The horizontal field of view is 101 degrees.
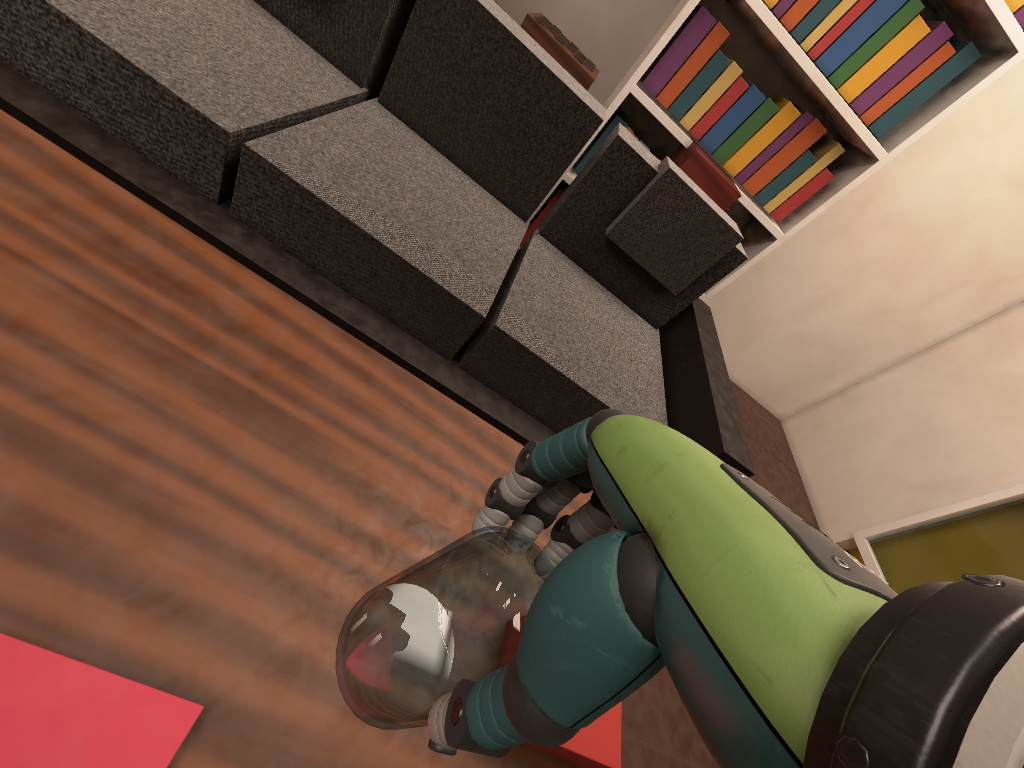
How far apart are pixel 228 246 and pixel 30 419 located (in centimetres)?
72.2

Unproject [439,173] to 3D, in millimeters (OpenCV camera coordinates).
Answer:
(-236, -687, 1383)

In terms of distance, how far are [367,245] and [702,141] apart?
1469 mm

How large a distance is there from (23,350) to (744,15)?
2237mm

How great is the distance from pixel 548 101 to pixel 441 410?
1107mm

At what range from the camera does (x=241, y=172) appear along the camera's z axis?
0.974 m

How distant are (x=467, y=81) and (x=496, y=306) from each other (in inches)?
27.96

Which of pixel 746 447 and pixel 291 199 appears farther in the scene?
pixel 746 447

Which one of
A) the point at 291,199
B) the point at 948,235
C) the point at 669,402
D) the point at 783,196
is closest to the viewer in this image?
the point at 291,199

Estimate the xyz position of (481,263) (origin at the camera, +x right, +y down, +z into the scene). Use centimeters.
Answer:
(-8.9, -35.0, 123.1)

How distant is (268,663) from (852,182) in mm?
2276

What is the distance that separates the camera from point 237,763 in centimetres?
37.1

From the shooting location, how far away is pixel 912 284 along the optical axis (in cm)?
242.5

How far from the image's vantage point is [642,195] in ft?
4.512

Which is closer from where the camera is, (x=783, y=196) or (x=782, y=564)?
(x=782, y=564)

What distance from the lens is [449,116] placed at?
1.386 m

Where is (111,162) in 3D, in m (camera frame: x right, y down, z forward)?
(-0.891, -0.493, 0.943)

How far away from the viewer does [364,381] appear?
66.4cm

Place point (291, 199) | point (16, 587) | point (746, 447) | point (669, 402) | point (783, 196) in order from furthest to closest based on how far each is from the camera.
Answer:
point (783, 196), point (669, 402), point (746, 447), point (291, 199), point (16, 587)

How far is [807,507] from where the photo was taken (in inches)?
103.76

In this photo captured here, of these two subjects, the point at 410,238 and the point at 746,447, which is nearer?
the point at 410,238

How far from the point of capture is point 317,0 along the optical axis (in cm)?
125.8

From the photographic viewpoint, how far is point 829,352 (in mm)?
2797
